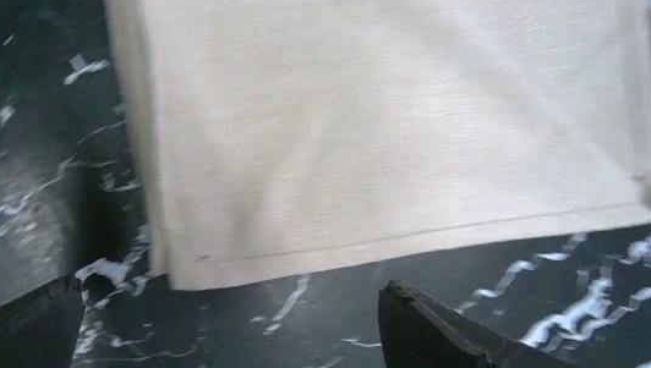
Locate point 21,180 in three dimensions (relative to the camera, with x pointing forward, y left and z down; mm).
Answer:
(195, 119, -2)

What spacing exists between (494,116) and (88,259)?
18.9cm

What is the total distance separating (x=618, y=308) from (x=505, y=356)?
0.24 metres

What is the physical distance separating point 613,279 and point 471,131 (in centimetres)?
11.8

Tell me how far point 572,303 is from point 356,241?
129 mm

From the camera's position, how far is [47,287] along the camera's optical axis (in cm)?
12.4

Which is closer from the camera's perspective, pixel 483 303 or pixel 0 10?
pixel 0 10

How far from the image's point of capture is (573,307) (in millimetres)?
284

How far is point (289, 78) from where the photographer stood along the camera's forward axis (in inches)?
8.72

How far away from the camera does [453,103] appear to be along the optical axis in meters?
0.25

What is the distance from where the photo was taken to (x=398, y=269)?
25.0 centimetres

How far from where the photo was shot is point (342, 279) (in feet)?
0.79

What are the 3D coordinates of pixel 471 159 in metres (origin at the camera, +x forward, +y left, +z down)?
(0.248, -0.064, -0.010)

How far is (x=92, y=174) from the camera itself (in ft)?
0.67

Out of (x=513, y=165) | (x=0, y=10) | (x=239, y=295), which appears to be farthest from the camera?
(x=513, y=165)

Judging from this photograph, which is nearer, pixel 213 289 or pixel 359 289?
pixel 213 289

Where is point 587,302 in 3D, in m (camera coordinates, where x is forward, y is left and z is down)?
(0.286, -0.133, 0.062)

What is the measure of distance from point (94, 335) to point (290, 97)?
129mm

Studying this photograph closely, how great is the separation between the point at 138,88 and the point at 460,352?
0.16m

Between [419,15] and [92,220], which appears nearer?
[92,220]

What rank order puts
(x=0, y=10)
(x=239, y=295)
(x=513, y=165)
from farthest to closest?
(x=513, y=165), (x=239, y=295), (x=0, y=10)

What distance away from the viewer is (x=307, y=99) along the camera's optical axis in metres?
0.22

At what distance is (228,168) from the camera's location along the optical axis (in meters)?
0.22
